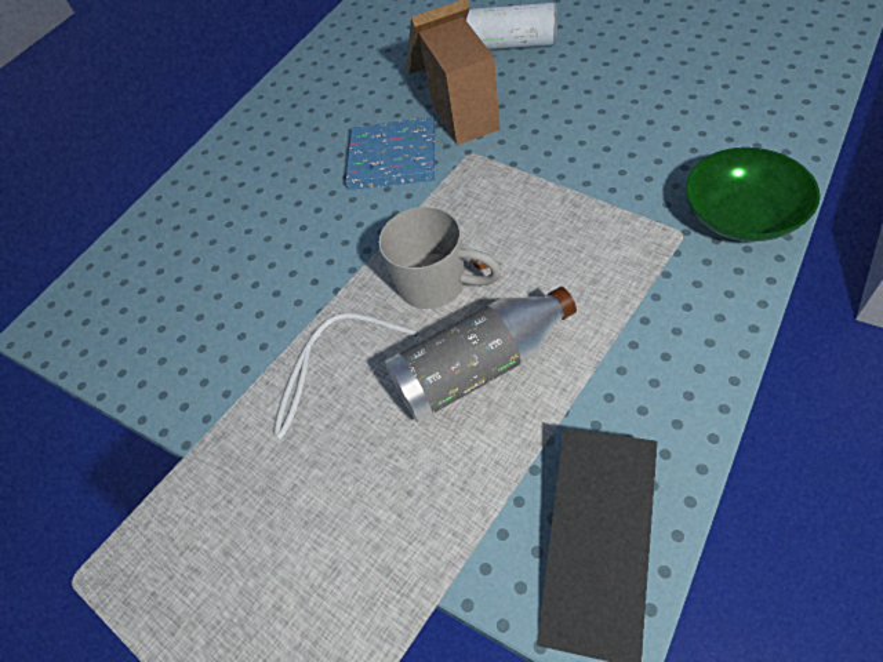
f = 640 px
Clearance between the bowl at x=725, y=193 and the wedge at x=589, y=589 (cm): 24.0 cm
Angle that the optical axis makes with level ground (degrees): 55°
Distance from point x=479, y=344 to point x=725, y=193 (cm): 34.4 cm
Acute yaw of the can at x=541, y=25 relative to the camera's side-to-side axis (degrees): 6°
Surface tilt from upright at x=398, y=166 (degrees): 90°
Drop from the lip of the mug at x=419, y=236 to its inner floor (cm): 6.7 cm
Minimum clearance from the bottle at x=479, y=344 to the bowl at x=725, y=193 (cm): 16.6 cm
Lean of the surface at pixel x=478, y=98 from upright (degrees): 0°
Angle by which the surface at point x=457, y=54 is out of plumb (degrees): 90°
